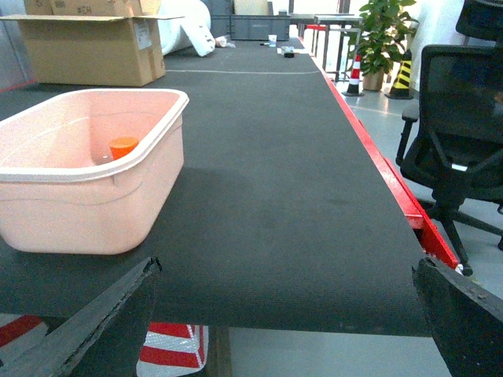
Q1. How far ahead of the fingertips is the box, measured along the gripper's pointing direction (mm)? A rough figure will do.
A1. Estimated 220mm.

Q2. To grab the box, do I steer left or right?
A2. The box? left.

